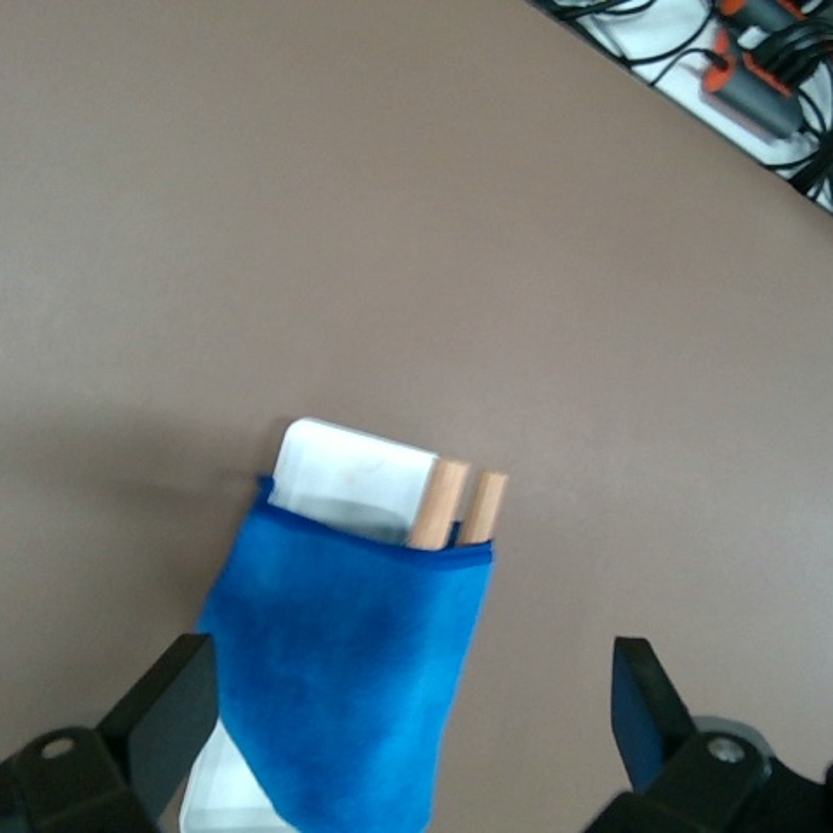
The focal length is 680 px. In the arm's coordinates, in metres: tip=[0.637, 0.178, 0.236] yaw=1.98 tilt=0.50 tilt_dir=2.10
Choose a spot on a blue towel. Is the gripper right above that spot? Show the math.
Blue towel: pixel (341, 632)
Where the gripper would land: (240, 533)
Gap right in the picture ≈ 0.029 m
Gap up in the picture ≈ -0.036 m
Picture right, in the arm's axes = (cos(yaw), sin(yaw)) = (cos(1.98), sin(1.98)) = (-0.398, 0.917)
Picture up, in the arm's axes = (-sin(yaw), cos(yaw)) = (-0.917, -0.398)
Move = gap right · picture right + gap up · picture up = 0.029 · (-0.398, 0.917) + (-0.036) · (-0.917, -0.398) = (0.021, 0.041) m
New position = tip + move = (0.637, 0.178) + (0.021, 0.041) = (0.658, 0.219) m
Distance to move = √(0.021² + 0.041²) = 0.046 m
Lined up (within 0.02 m)? 0.046 ≥ 0.02, so no
